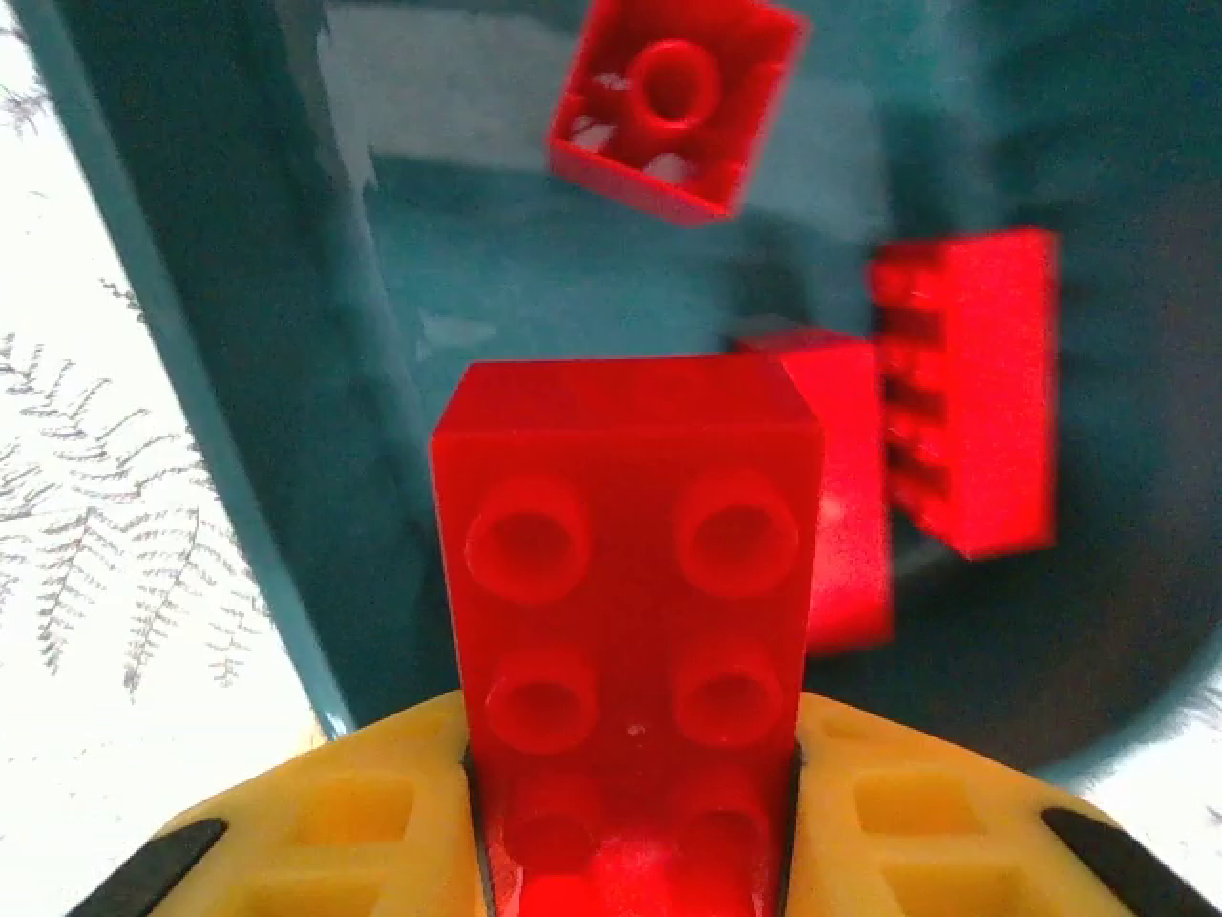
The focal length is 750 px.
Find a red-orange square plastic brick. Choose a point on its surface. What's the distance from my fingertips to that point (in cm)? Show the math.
Where the fingertips would meet: at (631, 732), depth: about 9.4 cm
Red-orange square plastic brick: at (965, 304), depth: about 14.2 cm
Forward = object depth - fingertip depth = 14.2 - 9.4 = 4.8 cm
Right of the fingertips: about 6.5 cm
Down from the fingertips: about -6.4 cm
Straight-line distance = sqrt(forward^2 + right^2 + down^2) = sqrt(4.8^2 + 6.5^2 + (-6.4)^2) = 10.3 cm
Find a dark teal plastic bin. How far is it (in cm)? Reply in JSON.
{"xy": [340, 220], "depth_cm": 15.1}
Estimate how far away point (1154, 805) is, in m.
0.220
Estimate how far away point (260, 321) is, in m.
0.117
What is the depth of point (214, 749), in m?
0.187
